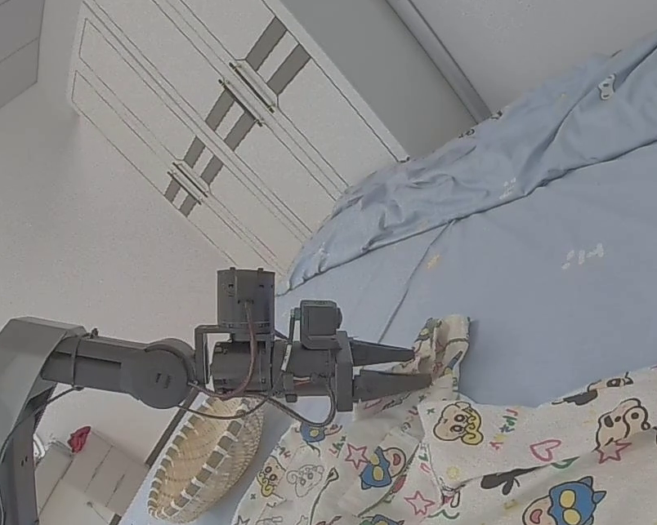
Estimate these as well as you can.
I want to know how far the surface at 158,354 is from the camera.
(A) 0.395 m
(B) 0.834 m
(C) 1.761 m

A

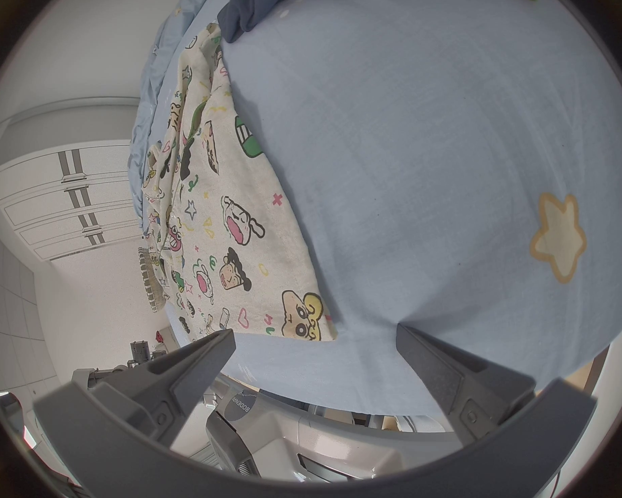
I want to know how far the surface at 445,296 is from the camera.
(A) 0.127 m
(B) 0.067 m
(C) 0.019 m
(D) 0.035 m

B

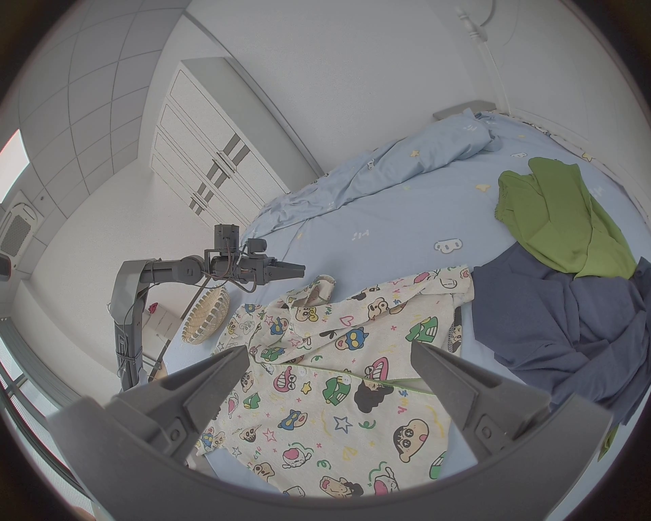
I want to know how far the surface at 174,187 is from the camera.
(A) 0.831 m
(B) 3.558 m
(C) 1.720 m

C

